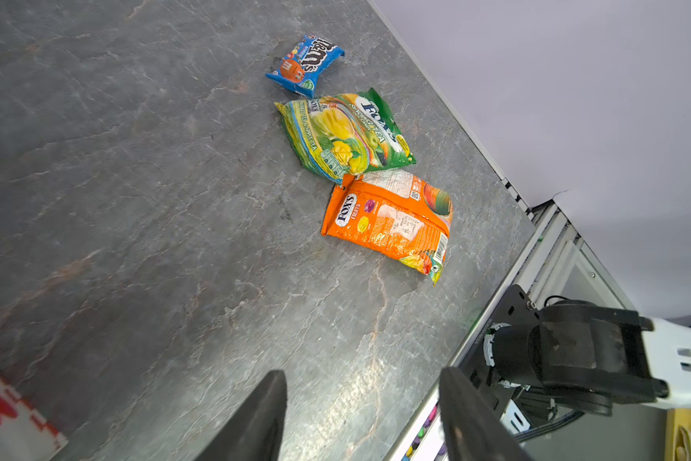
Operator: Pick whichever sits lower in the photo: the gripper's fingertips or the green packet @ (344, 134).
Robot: The gripper's fingertips.
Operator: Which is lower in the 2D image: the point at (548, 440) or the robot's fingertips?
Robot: The point at (548, 440).
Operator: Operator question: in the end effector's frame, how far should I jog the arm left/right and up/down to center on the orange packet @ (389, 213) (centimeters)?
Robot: Right by 4.0 centimeters, down by 3.2 centimeters.
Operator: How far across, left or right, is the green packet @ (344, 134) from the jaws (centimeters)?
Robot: Left by 1.2 centimeters.
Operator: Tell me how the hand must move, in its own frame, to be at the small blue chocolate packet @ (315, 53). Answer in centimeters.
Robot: Left by 5.2 centimeters, up by 12.9 centimeters, forward by 35.2 centimeters.
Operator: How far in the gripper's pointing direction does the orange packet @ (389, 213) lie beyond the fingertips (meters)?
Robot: 0.228 meters.
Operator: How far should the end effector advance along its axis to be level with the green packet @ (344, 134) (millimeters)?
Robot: 265 millimeters.
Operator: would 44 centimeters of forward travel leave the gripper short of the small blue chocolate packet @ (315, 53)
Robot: Nope.
